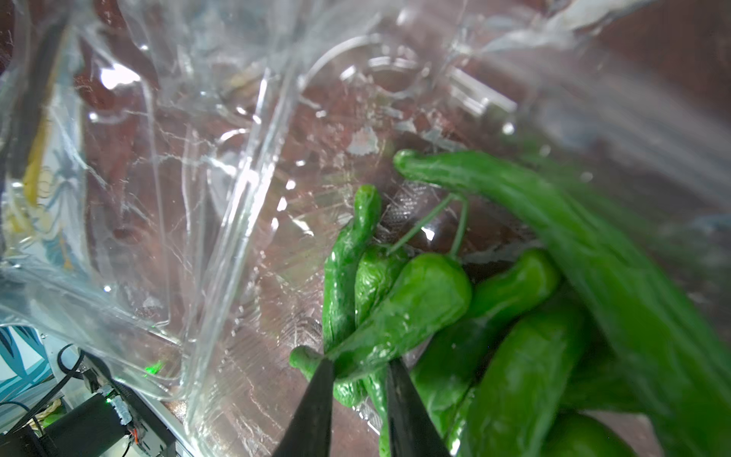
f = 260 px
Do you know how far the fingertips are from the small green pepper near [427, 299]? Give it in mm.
approx. 39 mm

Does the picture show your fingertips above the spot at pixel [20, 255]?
no

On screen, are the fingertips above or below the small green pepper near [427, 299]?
below

